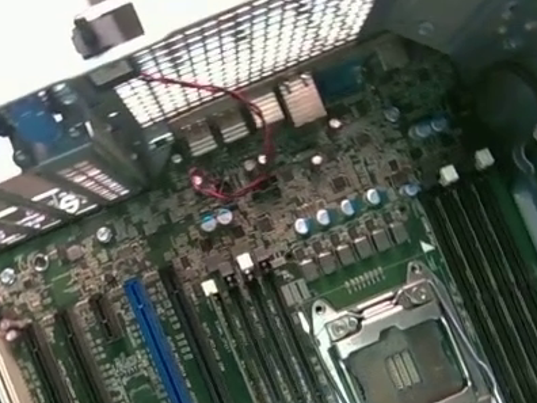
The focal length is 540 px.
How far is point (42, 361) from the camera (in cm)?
28.3
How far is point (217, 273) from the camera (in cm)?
29.1
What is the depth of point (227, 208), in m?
0.293
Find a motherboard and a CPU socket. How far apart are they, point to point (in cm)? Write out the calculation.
Motherboard: pixel (357, 316), depth ≈ 28.4 cm
CPU socket: pixel (408, 375), depth ≈ 28.6 cm
Difference in the image plane ≈ 4.3 cm
Depth difference = 28.6 - 28.4 = 0.2 cm
Straight-line distance = √(difference in the image plane² + depth difference²) = √(4.3² + 0.2²) = 4.3 cm
